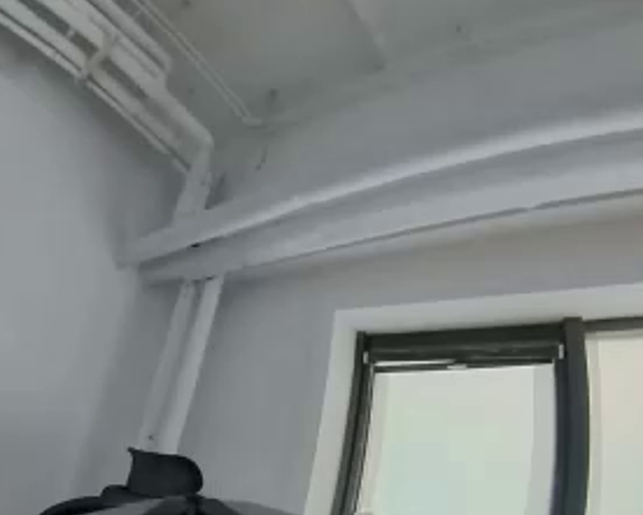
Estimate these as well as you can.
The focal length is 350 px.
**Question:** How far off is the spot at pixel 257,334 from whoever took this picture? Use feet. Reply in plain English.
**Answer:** In camera coordinates, the spot at pixel 257,334 has a depth of 5.7 feet.

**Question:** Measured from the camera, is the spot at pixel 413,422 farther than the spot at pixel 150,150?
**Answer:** No

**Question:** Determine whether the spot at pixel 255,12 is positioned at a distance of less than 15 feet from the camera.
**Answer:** Yes

